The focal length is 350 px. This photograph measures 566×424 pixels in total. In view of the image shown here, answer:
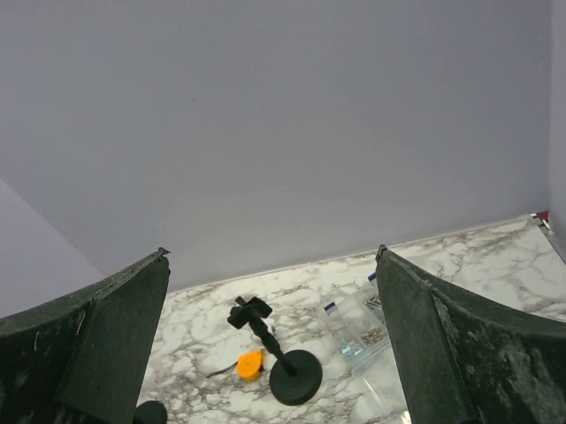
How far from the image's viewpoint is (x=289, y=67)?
641 millimetres

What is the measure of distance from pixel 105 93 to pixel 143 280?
0.721 metres

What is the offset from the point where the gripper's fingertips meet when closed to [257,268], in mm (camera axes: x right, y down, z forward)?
(-72, 133, 834)

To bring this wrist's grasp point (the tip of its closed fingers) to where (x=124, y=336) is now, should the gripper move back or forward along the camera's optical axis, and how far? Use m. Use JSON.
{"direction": "back", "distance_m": 0.041}

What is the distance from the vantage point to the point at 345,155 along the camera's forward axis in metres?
0.739

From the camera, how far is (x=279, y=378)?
0.686 metres

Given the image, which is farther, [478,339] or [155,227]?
[155,227]

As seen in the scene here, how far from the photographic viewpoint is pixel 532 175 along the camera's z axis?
71.9cm

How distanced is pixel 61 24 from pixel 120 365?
0.757 m

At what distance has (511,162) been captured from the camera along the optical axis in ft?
2.321

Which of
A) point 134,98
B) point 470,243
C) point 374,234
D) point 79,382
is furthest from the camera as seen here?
point 374,234

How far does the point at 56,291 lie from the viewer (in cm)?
91.7

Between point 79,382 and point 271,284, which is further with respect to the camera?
point 271,284

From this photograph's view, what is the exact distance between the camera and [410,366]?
11.1 cm

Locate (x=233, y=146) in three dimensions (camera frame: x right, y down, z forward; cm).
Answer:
(-11.2, -14.7, 75.5)

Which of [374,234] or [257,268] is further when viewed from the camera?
[257,268]

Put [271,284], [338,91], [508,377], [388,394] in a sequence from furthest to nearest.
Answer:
[271,284]
[338,91]
[388,394]
[508,377]

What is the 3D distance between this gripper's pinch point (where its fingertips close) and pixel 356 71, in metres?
0.575

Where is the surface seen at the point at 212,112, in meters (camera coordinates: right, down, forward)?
(-0.149, -0.208, 0.712)

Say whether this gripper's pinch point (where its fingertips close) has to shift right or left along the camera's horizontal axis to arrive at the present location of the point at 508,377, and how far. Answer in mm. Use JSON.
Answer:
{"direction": "right", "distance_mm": 47}

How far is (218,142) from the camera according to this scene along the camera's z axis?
75.3 cm

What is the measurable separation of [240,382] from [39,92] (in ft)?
2.453

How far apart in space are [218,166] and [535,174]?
0.678m

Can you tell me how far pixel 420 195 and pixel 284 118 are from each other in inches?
13.78

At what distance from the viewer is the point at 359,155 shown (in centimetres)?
73.6

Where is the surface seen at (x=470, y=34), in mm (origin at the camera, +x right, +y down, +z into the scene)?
(309, -302, 575)

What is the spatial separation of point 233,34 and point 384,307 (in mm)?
613
